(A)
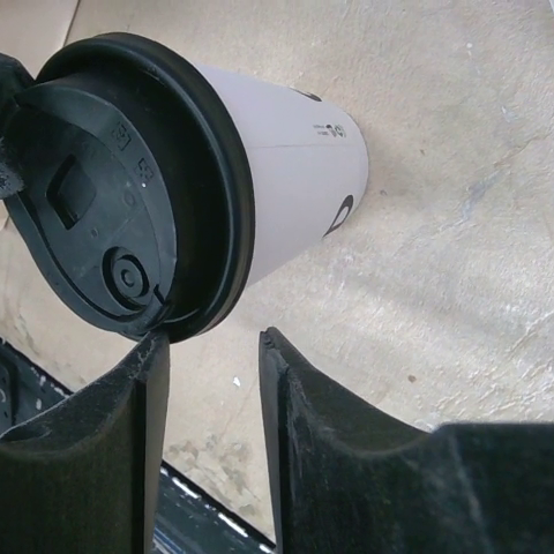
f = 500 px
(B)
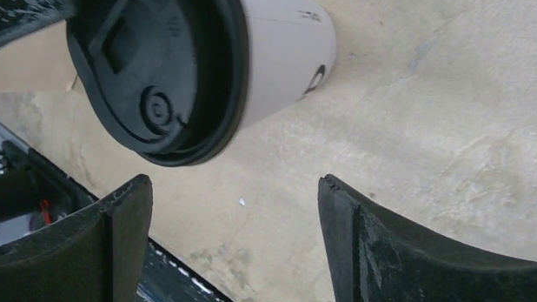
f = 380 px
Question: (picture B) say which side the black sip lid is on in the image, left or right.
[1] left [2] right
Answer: [1] left

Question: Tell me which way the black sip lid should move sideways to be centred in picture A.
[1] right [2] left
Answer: [1] right

